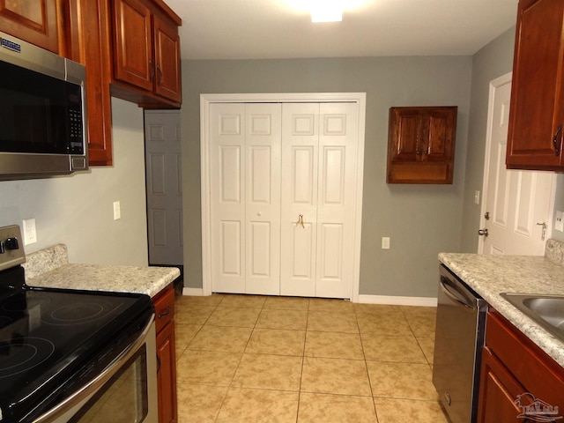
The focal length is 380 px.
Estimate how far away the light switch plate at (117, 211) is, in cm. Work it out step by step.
Edges: (116, 201), (117, 220)
True span ~ 12.4 cm
Apparent span = sqrt((117 - 116)**2 + (220 - 201)**2) = 19 px
Distance from the camera = focal length * true span / apparent span = 380 * 12.4 / 19 = 248.0 cm
